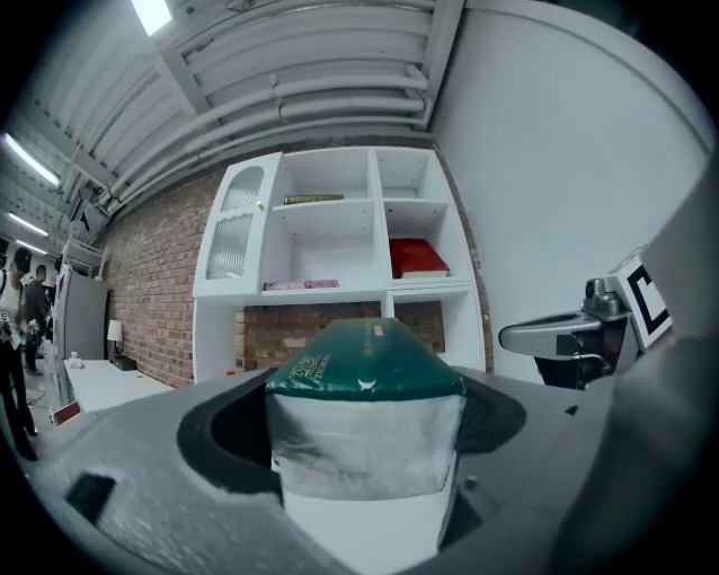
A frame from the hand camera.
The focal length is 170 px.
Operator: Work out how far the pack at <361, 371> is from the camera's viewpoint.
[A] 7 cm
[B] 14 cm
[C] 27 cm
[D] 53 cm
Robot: [A]
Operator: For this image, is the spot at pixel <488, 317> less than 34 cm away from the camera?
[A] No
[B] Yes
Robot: [A]
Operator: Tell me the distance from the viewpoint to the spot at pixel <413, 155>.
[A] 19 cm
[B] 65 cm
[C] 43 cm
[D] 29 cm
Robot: [B]
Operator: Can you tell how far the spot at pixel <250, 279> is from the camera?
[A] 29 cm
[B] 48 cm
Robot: [B]
